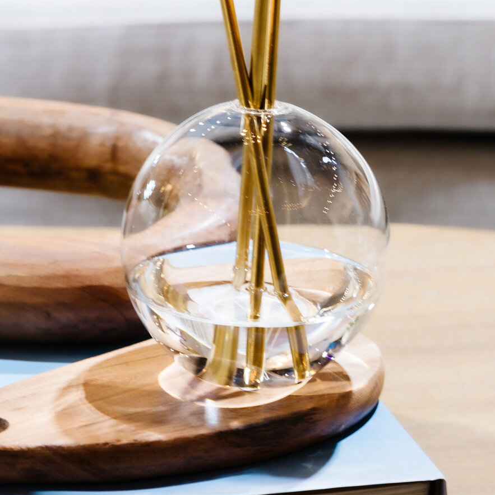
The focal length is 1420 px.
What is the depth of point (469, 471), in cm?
57.8
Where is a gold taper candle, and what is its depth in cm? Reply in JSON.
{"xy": [269, 101], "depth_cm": 55.6}
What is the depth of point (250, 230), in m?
0.554
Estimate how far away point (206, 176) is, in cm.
55.7
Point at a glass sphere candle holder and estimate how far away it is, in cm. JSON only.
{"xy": [215, 247], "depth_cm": 56.9}
